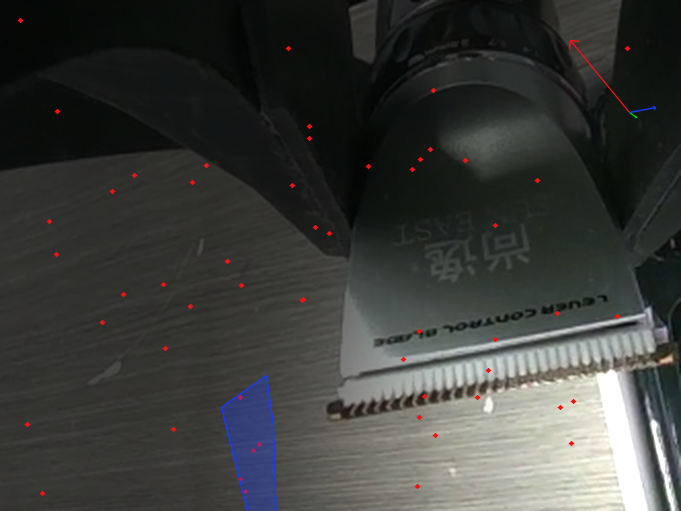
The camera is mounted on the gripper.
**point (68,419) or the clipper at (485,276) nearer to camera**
It's the clipper at (485,276).

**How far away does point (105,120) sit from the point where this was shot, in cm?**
Close to 18.9cm.

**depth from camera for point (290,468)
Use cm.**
38.6cm from the camera.

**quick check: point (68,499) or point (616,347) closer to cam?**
Looks like point (616,347).

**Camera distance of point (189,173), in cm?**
The camera is 47.4cm from point (189,173).

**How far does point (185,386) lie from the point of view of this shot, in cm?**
44.2cm or so.

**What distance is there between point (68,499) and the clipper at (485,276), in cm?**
Roughly 41.6cm.

